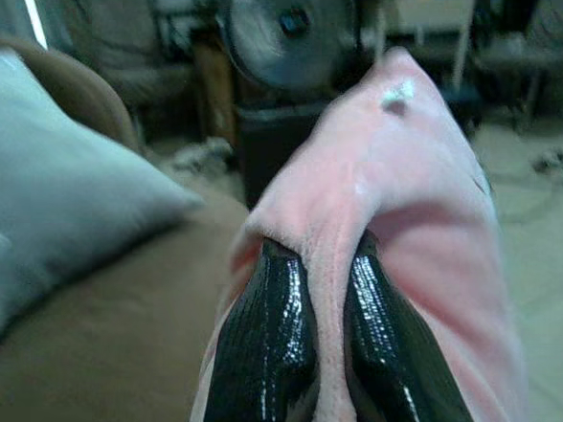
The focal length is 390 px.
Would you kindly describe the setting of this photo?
It is an indoor room that looks like a living area, with furniture on a light-coloured floor.
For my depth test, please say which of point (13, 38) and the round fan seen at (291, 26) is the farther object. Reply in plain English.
Between the round fan seen at (291, 26) and point (13, 38), the one that lies farther from the camera is the round fan seen at (291, 26).
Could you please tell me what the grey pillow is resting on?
The grey pillow is resting on the brown sofa.
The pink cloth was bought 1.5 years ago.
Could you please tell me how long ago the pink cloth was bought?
1.5 years ago
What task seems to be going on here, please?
The gripper seems to be holding up and moving a piece of pink cloth.
